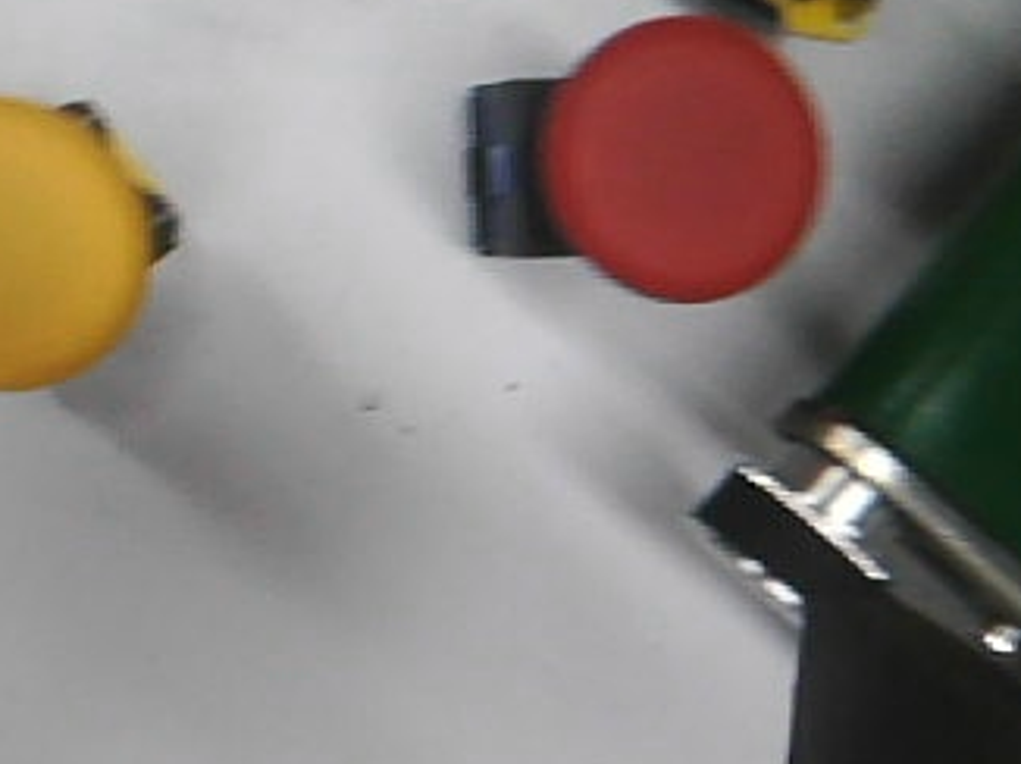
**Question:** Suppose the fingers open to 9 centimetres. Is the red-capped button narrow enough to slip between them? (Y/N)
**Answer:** Y

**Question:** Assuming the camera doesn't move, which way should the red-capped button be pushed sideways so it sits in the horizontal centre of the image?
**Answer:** left

